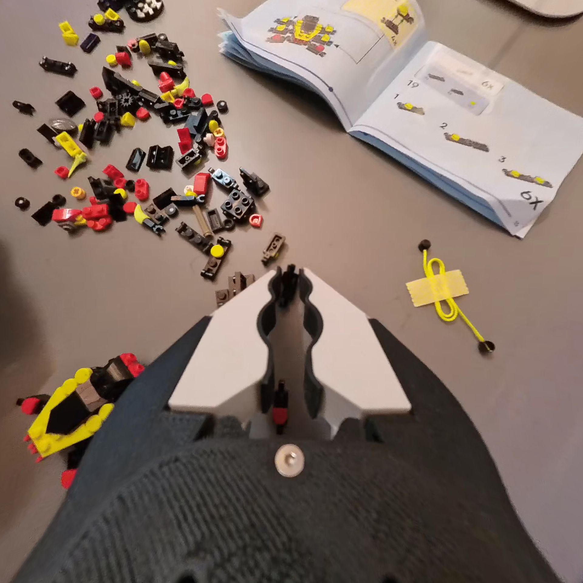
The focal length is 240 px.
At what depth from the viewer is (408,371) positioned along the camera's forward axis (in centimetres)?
7.3

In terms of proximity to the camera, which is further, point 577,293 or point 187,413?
point 577,293

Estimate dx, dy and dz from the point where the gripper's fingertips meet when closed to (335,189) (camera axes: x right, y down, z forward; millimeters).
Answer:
(30, -56, 16)

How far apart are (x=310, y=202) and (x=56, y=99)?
22.4 cm

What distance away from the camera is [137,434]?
0.058 meters

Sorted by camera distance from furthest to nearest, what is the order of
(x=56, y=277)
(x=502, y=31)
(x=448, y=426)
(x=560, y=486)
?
(x=502, y=31) > (x=56, y=277) > (x=560, y=486) > (x=448, y=426)

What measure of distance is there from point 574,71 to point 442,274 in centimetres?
19.0

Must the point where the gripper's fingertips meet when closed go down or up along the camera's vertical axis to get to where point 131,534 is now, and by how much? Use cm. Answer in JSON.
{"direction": "down", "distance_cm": 5.5}

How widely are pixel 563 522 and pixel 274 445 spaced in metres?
0.176

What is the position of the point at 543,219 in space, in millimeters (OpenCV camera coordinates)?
(161, -46, 156)

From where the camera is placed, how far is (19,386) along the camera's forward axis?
5.91 inches

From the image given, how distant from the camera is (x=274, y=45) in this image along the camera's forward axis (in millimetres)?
176

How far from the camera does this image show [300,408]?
0.140 m

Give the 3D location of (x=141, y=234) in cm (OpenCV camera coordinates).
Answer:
(-10.3, -3.9, 16.8)

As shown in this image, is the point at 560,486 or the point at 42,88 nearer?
the point at 560,486

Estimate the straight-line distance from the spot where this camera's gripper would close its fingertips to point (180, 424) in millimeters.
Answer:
107

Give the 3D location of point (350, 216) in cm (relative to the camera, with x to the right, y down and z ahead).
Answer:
(3.9, -5.0, 16.3)

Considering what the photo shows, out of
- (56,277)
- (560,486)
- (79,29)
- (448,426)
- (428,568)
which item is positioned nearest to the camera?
(428,568)

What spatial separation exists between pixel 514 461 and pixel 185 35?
1.230 ft

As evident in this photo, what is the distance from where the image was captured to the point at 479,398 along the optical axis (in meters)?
0.136

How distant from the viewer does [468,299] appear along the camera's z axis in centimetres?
14.8

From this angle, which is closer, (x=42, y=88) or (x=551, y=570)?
(x=551, y=570)

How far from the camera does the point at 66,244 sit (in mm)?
169

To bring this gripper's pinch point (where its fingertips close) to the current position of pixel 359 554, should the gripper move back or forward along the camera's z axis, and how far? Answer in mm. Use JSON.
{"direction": "back", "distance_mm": 114}

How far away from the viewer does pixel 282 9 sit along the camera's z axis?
19.0 cm

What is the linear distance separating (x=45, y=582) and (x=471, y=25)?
13.65 inches

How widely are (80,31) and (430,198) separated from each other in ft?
1.058
